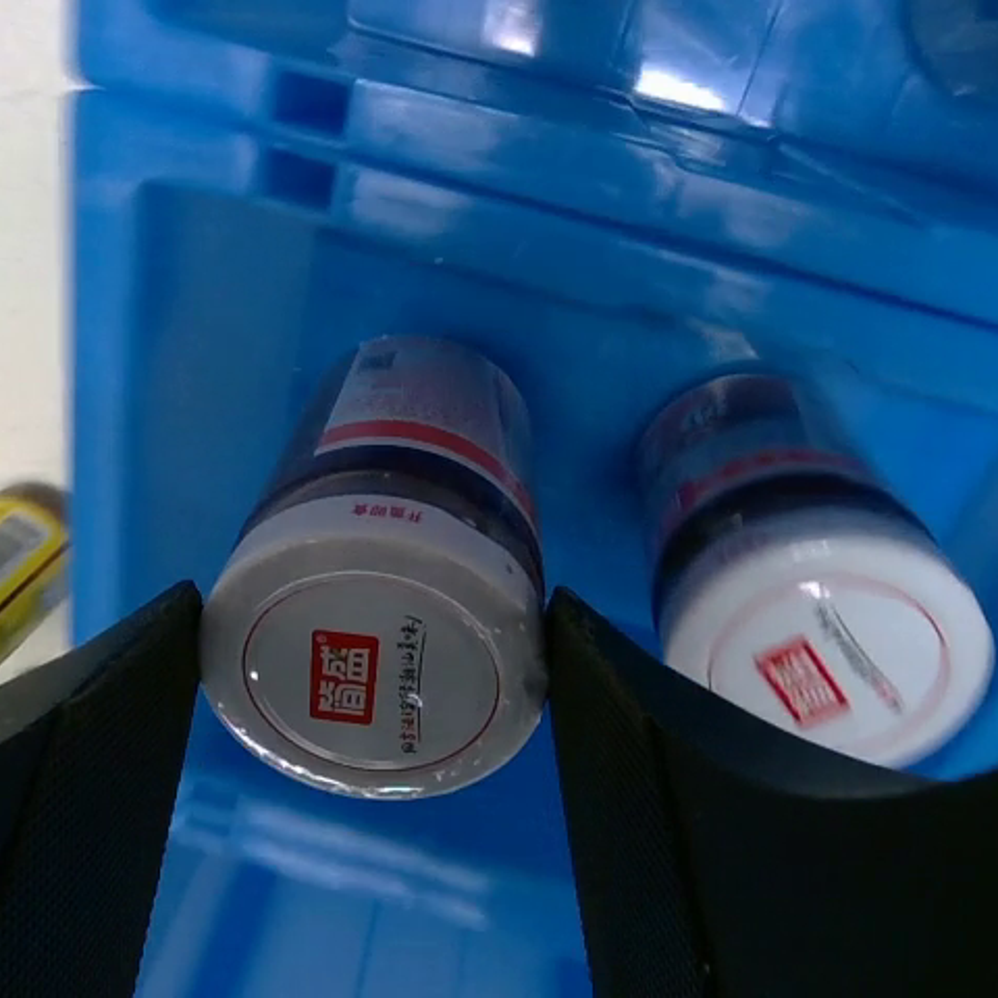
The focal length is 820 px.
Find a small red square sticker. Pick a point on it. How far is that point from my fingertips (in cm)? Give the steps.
Where the fingertips would meet: at (375, 602), depth ≈ 14.9 cm
Small red square sticker: at (342, 687), depth ≈ 13.9 cm
Ahead = object depth - fingertip depth = 13.9 - 14.9 = -1.0 cm
Right of the fingertips ≈ -0.5 cm
Down from the fingertips ≈ 1.3 cm
Total distance = √(ahead² + right² + down²) = √((-1.0)² + (-0.5)² + 1.3²) = 1.7 cm
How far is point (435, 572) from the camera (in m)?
0.13
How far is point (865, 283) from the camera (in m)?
0.11
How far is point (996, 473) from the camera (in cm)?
22.5
